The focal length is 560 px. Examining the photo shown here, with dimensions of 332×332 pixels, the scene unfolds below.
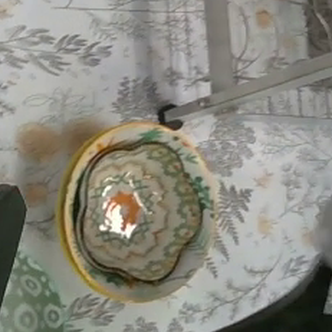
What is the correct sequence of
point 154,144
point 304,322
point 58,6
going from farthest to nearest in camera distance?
1. point 58,6
2. point 154,144
3. point 304,322

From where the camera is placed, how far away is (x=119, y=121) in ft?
1.51

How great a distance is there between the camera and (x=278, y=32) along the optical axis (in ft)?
1.87

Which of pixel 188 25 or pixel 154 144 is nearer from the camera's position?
pixel 154 144

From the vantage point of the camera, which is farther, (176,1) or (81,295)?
(176,1)

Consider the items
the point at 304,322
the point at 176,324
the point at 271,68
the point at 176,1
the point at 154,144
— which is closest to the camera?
the point at 304,322

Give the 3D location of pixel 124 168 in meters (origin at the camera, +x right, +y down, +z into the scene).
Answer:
(-0.030, 0.002, 0.420)

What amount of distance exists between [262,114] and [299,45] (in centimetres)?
10.1

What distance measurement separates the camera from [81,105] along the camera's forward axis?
44.5 cm

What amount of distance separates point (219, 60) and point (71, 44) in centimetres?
12.0

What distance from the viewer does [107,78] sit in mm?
460

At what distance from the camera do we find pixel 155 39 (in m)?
0.49

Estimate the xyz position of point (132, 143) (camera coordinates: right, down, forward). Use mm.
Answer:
(-23, -17, 401)

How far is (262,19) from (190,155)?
8.54 inches

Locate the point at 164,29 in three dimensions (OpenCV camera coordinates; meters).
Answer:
(-0.001, -0.123, 0.495)

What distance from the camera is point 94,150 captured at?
14.76 inches

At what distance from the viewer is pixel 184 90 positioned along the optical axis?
50.1 centimetres

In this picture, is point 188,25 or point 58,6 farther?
point 188,25

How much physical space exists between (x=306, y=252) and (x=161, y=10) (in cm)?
27.7

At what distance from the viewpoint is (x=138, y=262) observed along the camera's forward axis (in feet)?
1.36

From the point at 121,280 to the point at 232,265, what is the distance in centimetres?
14.9

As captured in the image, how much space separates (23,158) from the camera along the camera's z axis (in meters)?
0.42

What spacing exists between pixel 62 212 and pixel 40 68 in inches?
5.01
